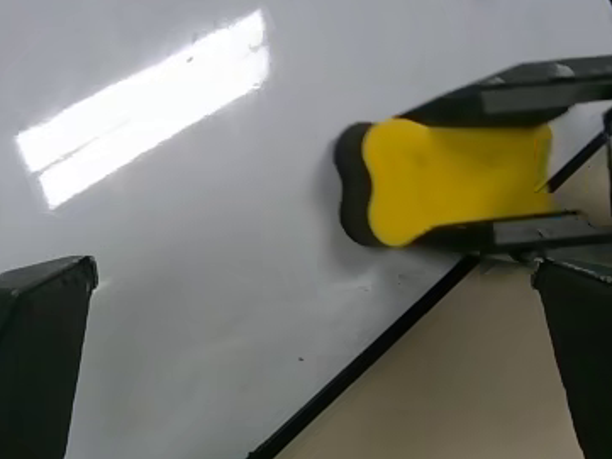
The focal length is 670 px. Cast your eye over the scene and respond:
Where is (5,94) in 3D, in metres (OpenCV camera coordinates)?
(-0.072, -0.033, 0.155)

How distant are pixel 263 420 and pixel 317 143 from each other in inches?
3.28

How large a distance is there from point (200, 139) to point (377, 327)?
3.11 inches

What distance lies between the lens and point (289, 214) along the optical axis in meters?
0.20

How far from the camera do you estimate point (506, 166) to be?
20.0 cm

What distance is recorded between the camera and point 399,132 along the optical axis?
0.616ft

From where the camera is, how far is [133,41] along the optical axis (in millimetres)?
175

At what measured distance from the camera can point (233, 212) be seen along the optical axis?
0.612ft

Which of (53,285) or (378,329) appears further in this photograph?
(378,329)

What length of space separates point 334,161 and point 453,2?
0.08m

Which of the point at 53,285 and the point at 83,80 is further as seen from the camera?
the point at 83,80

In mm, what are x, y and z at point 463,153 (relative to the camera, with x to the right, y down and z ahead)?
(45, -22, 195)

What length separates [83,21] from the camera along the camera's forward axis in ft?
0.55

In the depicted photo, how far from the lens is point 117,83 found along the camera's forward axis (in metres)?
0.17

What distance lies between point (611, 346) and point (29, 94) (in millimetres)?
137

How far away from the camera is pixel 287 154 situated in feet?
0.65

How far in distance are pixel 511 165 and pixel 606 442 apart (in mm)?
124

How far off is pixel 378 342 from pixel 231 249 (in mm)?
56

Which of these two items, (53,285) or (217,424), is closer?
(53,285)

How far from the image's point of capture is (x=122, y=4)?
175mm

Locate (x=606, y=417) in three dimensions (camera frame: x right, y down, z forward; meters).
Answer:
(0.038, 0.024, 0.087)
